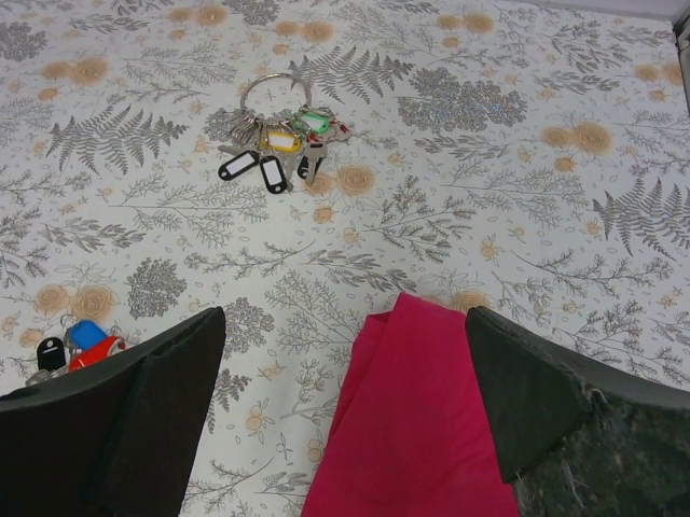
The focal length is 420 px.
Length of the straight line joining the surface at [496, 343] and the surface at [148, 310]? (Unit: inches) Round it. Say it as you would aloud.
Fourteen inches
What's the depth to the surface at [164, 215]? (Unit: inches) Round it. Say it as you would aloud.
Seventeen inches
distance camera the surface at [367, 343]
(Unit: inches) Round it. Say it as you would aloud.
Fifteen inches
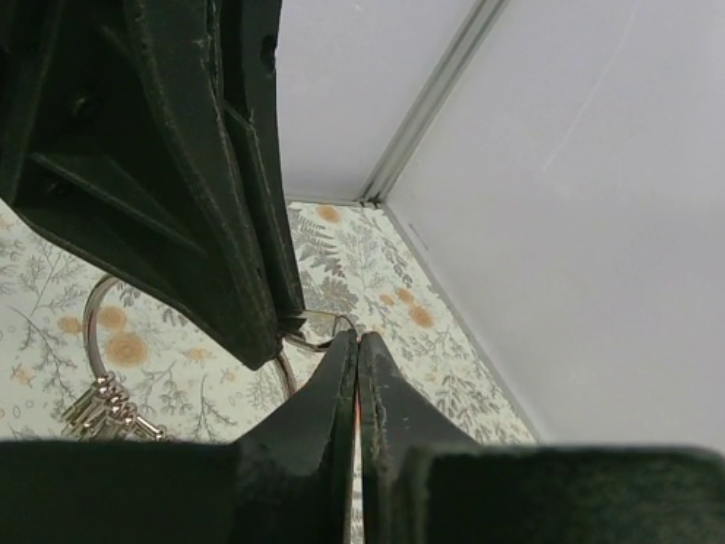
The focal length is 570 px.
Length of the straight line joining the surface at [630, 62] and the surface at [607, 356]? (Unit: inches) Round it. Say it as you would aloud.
Fourteen inches
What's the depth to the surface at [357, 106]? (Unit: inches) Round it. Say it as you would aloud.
Thirty-four inches
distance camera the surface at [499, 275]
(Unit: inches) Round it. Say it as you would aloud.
Thirty-two inches
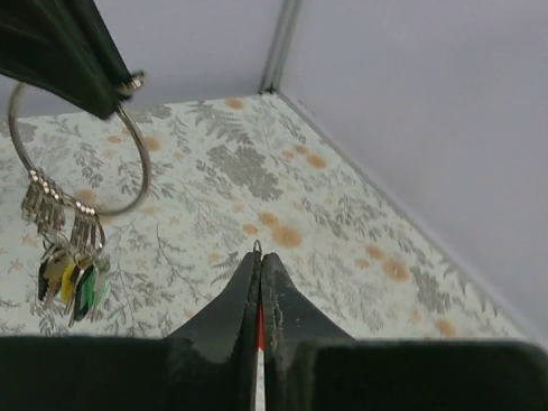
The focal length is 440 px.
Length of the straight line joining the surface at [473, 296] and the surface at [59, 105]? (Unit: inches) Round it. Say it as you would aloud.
Twenty-nine inches
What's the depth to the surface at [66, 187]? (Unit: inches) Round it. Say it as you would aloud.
Twenty-four inches
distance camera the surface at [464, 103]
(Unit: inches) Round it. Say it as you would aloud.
Twenty-six inches
